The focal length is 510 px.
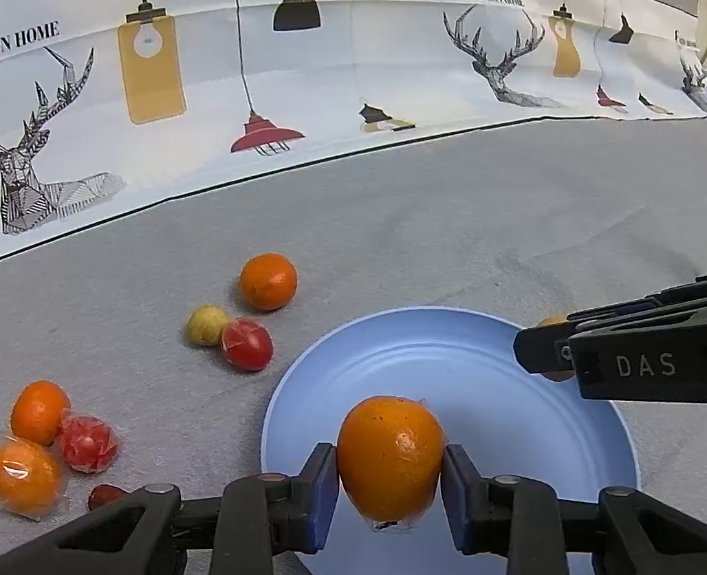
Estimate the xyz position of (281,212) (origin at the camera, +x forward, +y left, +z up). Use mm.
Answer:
(427, 61, 64)

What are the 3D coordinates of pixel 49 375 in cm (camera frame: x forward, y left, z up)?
(28.2, 19.4, -5.1)

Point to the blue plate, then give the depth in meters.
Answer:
[476,374], 0.305 meters

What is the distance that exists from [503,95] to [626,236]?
327mm

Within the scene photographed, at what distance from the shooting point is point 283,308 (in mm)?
347

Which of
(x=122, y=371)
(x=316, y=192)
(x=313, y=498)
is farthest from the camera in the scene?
(x=316, y=192)

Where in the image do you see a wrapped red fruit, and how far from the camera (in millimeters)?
(89, 441), 230 millimeters

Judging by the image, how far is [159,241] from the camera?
1.273ft

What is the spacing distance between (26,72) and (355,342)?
0.427 metres

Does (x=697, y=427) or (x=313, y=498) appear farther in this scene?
(x=697, y=427)

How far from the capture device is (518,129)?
0.612 metres

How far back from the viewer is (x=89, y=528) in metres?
0.074

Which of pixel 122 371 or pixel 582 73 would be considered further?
pixel 582 73

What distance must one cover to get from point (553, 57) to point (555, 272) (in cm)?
50.2

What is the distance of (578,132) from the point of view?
2.092 feet

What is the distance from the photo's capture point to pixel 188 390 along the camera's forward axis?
289mm

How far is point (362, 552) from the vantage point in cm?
21.8

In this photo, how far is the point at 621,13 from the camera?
0.744m

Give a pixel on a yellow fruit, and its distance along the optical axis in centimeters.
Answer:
(206, 324), 30.9 centimeters

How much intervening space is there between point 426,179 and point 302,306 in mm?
210
